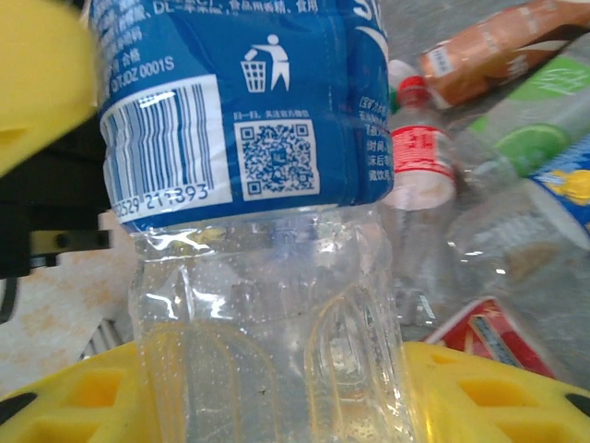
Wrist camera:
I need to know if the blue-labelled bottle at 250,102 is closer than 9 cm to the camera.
Yep
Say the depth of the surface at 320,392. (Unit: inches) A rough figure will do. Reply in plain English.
In camera coordinates, the surface at 320,392 has a depth of 3 in.
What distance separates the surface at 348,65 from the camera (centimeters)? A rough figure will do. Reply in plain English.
In this image, the depth of the surface at 348,65 is roughly 7 cm.
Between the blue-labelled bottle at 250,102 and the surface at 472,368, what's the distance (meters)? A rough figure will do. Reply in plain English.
The surface at 472,368 lies at a distance from the blue-labelled bottle at 250,102 of about 0.07 m.
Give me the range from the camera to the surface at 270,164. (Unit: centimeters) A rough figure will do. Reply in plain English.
The depth of the surface at 270,164 is 7 cm.
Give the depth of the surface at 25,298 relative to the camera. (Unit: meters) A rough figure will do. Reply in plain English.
Looking through the camera, the surface at 25,298 is about 0.60 m away.
